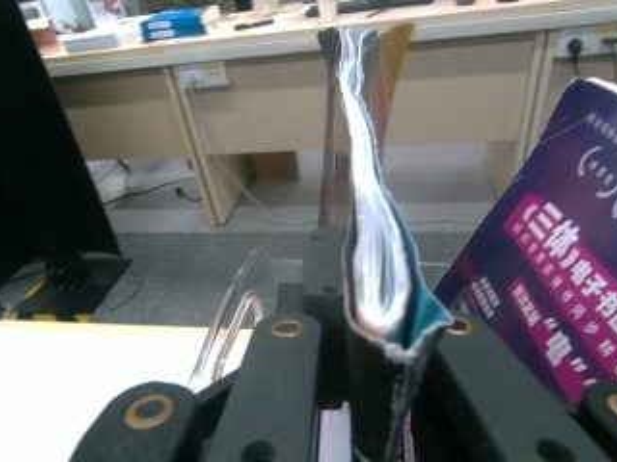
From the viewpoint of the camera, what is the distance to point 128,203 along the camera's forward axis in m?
2.059

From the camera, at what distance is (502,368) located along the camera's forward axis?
6.3 cm

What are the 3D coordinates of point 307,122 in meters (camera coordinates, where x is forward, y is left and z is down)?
(1.452, 0.003, -0.377)

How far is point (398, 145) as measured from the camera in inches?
57.02

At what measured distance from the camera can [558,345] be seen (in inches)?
6.35

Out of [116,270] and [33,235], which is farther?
[116,270]

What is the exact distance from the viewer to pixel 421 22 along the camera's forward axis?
121.1cm

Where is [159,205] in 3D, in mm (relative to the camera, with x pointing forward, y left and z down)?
(2004, 714, -124)

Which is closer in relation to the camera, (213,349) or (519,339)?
(519,339)

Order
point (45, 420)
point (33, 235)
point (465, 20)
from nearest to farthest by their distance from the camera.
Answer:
point (45, 420)
point (465, 20)
point (33, 235)

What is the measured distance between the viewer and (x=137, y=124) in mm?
1572

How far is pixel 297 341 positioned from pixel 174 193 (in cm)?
212.0

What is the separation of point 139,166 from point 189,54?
1187mm

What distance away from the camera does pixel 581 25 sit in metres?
1.144

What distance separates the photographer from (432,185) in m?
1.832

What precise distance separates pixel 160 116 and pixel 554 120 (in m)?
1.531

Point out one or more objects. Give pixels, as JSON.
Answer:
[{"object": "thin book", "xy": [375, 239]}]

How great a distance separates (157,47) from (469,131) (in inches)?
42.07
